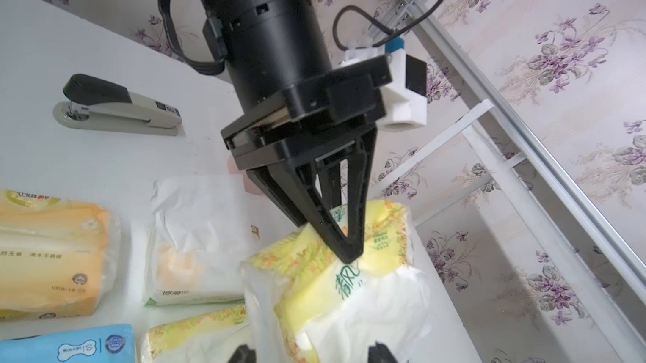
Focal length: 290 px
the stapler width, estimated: 2.4in
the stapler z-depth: 14.9in
